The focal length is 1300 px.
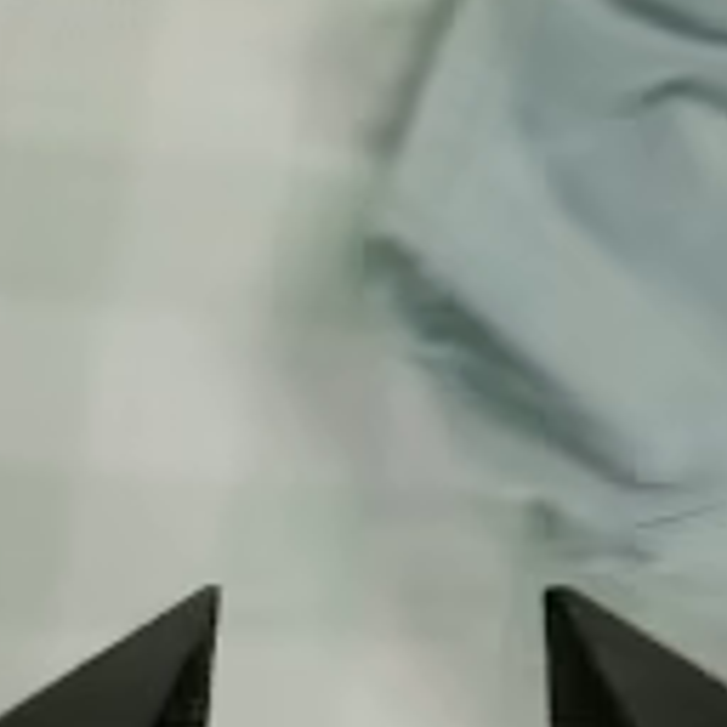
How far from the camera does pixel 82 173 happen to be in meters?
0.342

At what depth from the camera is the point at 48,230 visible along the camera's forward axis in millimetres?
340

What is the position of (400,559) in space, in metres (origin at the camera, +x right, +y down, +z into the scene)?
(0.010, 0.054, 0.357)

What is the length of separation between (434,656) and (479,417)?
2.65 inches

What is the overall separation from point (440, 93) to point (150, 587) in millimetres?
153

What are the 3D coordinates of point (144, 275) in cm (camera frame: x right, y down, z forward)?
(-5.8, -2.3, 34.5)

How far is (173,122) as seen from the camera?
1.134 ft

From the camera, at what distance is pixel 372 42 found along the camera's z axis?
35.5 centimetres

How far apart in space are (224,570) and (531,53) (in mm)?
162

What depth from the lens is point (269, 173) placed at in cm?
35.0

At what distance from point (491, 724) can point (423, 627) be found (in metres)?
0.034

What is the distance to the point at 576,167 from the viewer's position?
0.352 metres

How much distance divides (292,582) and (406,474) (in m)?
0.043

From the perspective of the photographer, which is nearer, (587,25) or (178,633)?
(178,633)

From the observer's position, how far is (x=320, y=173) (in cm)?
35.2

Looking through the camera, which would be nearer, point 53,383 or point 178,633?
point 178,633

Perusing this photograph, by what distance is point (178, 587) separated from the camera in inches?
13.64

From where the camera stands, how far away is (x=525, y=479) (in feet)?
1.166

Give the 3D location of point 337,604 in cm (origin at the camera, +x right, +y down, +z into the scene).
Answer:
(-0.7, 6.6, 35.4)

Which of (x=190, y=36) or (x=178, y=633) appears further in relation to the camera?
(x=190, y=36)

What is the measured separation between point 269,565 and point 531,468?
76 millimetres
